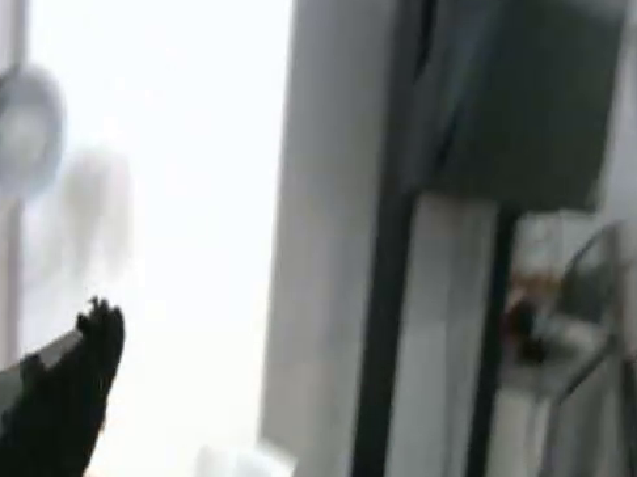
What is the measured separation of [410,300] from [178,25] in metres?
0.455

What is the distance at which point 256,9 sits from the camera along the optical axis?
798 millimetres

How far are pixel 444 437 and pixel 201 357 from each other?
57.4 cm

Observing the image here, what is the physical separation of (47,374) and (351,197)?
818 millimetres

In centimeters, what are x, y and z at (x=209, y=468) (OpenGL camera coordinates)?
(-12.4, -19.7, -71.0)

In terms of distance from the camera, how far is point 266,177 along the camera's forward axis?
2.595 feet

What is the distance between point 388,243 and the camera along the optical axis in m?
0.843

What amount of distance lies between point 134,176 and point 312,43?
0.302m

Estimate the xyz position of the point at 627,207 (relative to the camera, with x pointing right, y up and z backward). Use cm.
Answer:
(127.2, 9.3, -260.5)

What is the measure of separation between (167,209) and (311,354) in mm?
248

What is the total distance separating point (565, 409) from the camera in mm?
1787

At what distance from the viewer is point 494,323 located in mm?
1315

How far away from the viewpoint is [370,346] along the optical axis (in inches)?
33.79

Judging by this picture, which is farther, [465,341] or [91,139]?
[465,341]

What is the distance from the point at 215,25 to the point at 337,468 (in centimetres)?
50.4

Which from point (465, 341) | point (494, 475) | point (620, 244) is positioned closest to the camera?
point (465, 341)

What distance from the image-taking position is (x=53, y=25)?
1019mm

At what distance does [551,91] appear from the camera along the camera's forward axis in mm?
1032

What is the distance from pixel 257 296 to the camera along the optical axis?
799 millimetres

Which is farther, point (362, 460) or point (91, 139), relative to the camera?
point (91, 139)

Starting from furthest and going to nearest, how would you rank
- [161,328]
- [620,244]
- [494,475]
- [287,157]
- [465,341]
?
1. [620,244]
2. [494,475]
3. [465,341]
4. [161,328]
5. [287,157]

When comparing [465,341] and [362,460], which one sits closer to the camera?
[362,460]

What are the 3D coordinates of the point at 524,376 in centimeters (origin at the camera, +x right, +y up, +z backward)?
(56.9, -28.7, -171.8)
